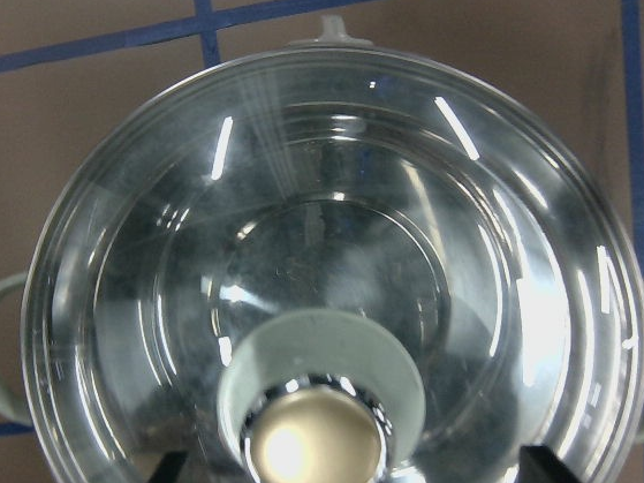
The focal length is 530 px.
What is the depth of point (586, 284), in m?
0.216
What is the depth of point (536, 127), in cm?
20.1
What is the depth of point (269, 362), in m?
0.160
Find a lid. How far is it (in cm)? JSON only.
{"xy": [353, 202], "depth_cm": 28.3}
